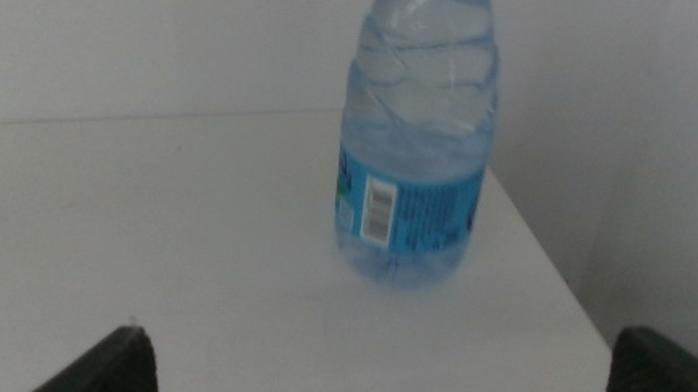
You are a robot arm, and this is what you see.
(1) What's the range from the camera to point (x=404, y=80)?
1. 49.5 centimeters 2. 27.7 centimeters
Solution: 2.
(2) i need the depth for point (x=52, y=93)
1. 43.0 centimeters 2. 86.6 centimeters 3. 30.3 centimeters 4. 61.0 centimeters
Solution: 1.
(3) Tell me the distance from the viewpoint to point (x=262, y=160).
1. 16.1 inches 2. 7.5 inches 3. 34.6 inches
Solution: 1.
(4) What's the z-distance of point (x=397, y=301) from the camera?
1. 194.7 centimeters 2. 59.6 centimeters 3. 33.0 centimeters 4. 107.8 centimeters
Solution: 3.
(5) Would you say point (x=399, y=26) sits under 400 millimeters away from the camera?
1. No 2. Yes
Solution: 2.
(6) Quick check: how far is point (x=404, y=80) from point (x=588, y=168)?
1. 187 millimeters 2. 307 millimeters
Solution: 2.
